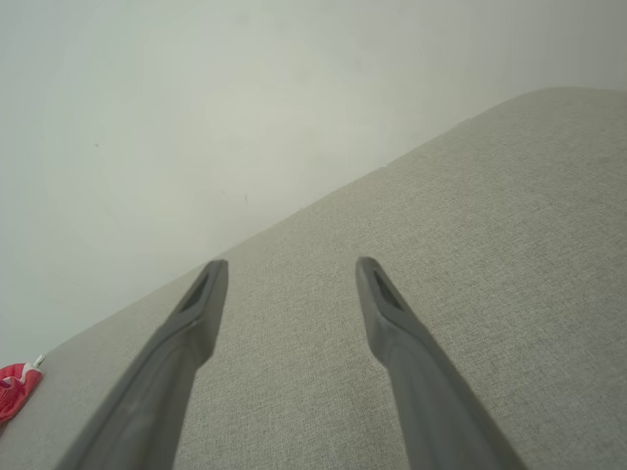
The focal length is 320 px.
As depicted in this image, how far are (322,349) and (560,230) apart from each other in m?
0.184

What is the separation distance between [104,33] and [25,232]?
18.23 inches

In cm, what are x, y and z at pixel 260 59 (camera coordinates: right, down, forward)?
(-9.2, -30.2, 53.9)

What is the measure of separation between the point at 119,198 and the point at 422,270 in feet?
2.070

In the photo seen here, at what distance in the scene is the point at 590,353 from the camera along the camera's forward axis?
0.527 feet

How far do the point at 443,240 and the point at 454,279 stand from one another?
0.044 m

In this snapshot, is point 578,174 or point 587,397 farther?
point 578,174

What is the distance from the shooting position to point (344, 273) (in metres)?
0.284

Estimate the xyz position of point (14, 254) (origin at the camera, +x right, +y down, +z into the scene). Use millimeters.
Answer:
(-684, 46, 680)

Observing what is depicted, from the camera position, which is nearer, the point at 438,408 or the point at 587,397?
the point at 438,408

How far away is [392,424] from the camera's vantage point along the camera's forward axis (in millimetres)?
177

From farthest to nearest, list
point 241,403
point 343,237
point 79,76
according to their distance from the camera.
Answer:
point 79,76 → point 343,237 → point 241,403

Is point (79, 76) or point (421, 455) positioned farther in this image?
point (79, 76)

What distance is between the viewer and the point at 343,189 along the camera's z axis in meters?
0.445

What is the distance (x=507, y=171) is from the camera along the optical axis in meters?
0.297

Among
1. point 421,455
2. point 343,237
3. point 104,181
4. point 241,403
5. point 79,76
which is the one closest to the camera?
point 421,455

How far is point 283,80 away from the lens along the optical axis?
0.559m

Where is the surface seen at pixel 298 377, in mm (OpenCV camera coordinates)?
(-11, 101, 224)

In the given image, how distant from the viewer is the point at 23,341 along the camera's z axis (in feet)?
2.642

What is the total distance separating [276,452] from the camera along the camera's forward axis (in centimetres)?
19.3

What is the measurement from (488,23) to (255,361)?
25.44 inches

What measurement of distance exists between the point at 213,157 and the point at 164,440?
0.609 metres

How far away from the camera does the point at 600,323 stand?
0.168m
